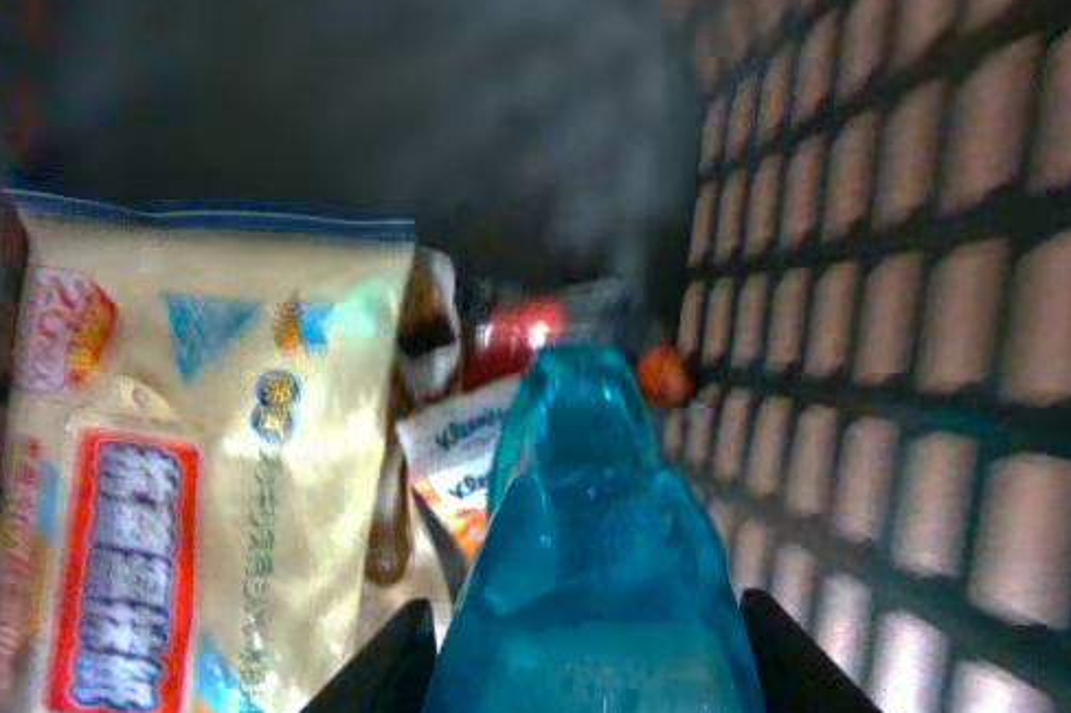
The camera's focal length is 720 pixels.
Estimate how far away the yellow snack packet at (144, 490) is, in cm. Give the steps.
Real span ≈ 10.9 cm
Edges: (6, 480), (371, 507)
Span in the image = √((371 - 6)² + (507 - 480)²) = 366 px
Depth = focal length · real span / span in the image = 720 · 10.9 / 366 = 21.4 cm
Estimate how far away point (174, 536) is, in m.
0.208
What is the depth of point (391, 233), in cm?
22.1
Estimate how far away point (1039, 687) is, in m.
0.109
